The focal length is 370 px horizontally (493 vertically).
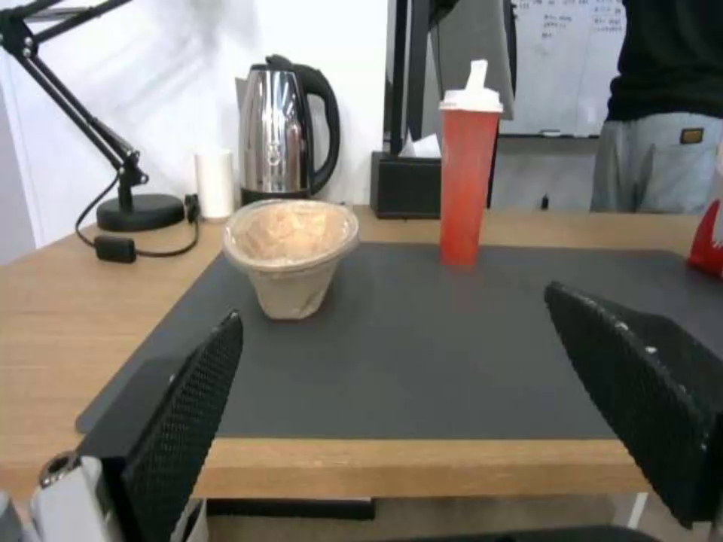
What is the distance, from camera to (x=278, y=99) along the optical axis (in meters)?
0.702

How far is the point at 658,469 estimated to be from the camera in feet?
0.259

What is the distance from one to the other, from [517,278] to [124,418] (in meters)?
0.524

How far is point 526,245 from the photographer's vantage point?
2.153 feet

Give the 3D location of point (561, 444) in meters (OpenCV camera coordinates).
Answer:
(0.142, 0.090, 0.258)

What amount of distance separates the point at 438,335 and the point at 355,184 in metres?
0.549

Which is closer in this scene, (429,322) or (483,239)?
(429,322)

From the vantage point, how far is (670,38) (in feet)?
3.232

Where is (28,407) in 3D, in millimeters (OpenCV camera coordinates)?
(-250, 74, 274)

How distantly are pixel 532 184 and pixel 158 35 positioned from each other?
292.8cm

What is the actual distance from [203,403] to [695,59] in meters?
1.340

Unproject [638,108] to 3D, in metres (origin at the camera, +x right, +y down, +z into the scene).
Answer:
(0.802, -0.364, 1.048)

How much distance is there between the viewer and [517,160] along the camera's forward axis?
298.3cm

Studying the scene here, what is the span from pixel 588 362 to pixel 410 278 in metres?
0.408

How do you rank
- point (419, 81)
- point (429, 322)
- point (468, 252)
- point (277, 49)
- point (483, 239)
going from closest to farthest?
1. point (429, 322)
2. point (468, 252)
3. point (483, 239)
4. point (277, 49)
5. point (419, 81)

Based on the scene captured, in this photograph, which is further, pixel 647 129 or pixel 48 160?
pixel 647 129

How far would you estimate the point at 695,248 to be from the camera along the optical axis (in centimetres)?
59.1

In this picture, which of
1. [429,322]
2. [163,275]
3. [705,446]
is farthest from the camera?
[163,275]

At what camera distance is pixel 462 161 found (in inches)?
20.13

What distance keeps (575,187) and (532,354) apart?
3.154m

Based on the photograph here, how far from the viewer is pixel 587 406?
0.966 ft

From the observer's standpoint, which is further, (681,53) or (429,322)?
(681,53)

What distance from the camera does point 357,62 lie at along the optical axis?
2.658 ft
